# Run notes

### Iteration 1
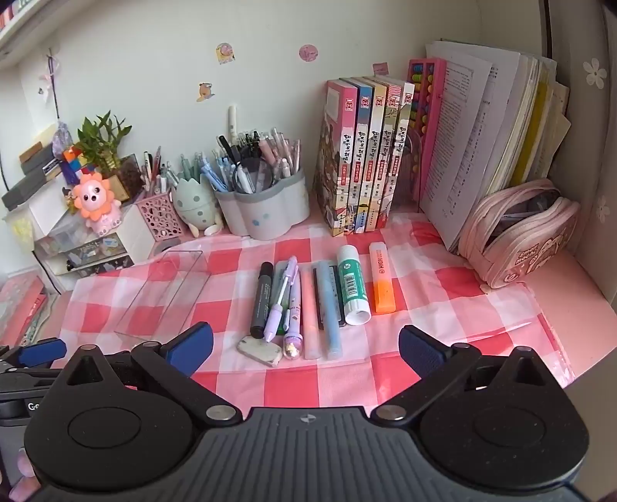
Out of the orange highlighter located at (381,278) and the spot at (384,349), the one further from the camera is the orange highlighter located at (381,278).

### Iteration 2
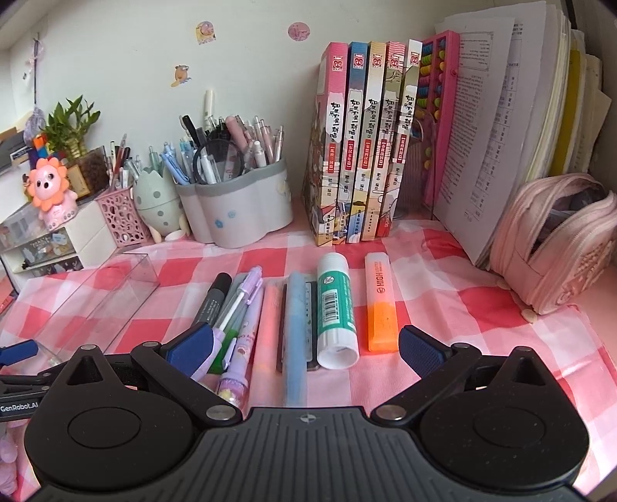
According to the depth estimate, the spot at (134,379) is 76 millimetres from the camera.
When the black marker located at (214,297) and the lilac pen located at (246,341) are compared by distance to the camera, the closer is the lilac pen.
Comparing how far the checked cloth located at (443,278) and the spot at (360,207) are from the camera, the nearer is the checked cloth located at (443,278).
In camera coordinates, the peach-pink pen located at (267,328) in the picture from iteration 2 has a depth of 224 millimetres.
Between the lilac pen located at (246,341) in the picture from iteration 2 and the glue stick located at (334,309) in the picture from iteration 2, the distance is 73 millimetres.

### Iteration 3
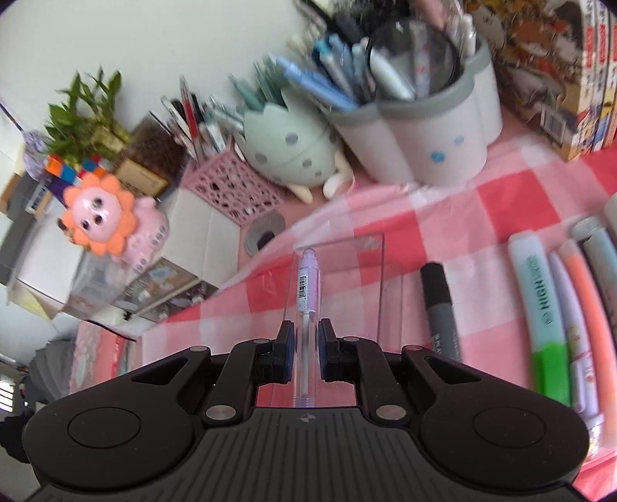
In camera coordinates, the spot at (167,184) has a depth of 275 millimetres.
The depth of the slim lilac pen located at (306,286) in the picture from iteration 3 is 157 millimetres.
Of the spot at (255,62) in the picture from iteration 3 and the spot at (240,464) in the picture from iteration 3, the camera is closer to the spot at (240,464) in the picture from iteration 3.
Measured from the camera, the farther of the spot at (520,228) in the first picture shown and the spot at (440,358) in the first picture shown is the spot at (520,228) in the first picture shown.
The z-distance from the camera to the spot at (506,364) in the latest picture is 138 millimetres.
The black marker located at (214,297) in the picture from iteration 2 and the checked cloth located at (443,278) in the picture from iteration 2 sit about 216 millimetres from each other.
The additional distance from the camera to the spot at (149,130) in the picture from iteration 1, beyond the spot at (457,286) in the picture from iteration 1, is 108 millimetres.
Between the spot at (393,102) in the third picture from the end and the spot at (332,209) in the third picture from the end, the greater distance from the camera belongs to the spot at (332,209) in the third picture from the end.
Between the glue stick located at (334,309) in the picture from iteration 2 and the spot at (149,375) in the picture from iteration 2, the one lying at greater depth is the glue stick located at (334,309) in the picture from iteration 2.
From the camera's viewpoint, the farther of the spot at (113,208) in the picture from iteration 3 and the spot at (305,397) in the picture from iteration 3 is the spot at (113,208) in the picture from iteration 3.
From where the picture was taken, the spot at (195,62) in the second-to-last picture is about 334 millimetres away.
